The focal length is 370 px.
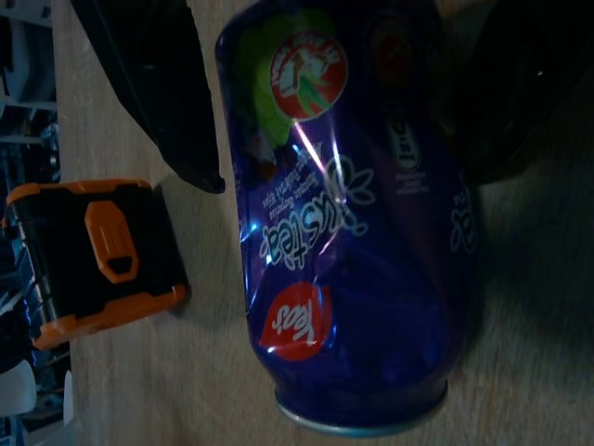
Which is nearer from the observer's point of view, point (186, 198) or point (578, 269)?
point (578, 269)

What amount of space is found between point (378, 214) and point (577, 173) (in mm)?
49

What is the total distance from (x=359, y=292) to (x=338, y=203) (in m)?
0.02

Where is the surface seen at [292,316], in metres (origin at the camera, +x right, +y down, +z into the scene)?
(-0.001, 0.019, 0.083)

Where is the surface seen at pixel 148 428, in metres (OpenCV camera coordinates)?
(-0.116, 0.155, 0.288)

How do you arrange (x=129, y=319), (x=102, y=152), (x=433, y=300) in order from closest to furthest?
(x=433, y=300)
(x=129, y=319)
(x=102, y=152)

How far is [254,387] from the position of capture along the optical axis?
0.592 feet

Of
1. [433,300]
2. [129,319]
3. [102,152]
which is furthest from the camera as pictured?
[102,152]

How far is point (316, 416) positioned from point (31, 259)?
0.17m

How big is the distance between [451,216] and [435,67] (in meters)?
0.04

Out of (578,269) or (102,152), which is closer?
(578,269)

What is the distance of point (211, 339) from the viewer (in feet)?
0.68

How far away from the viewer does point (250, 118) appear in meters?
0.09

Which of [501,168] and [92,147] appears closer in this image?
[501,168]

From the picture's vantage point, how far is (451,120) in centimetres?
8.9

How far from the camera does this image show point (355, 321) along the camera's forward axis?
0.244 ft

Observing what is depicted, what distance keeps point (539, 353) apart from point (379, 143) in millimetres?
65

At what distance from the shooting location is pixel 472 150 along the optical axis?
0.08m

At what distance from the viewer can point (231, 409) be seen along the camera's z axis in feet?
0.64

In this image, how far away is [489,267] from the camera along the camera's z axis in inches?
3.78

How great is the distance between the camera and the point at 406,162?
0.248 ft

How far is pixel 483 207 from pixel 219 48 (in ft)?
0.25

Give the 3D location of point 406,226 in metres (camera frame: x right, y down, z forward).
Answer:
(0.022, -0.001, 0.073)
